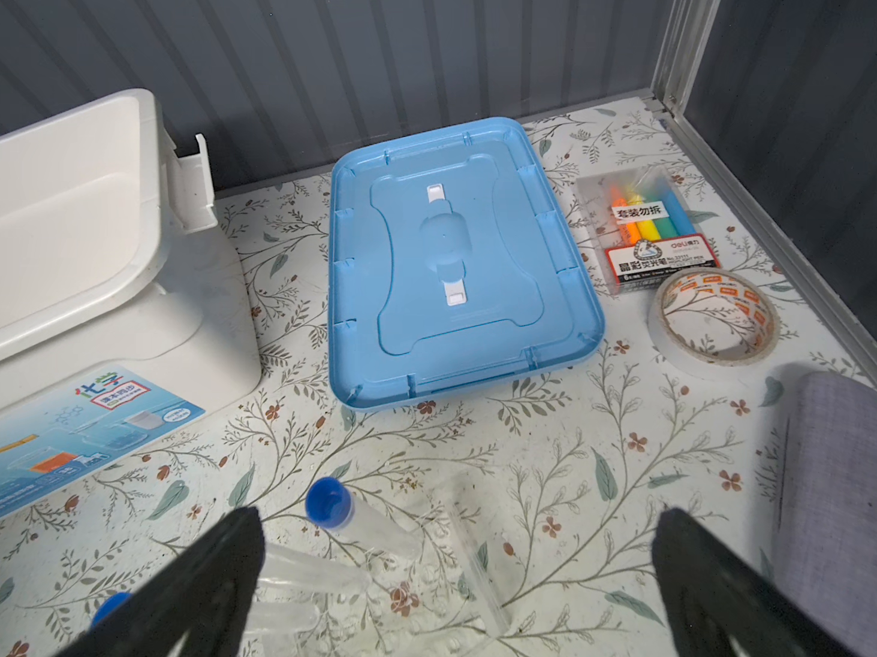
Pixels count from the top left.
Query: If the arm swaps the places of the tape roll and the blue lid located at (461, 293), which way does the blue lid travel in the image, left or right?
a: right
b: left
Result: a
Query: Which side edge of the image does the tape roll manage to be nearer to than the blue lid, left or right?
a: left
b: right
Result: b
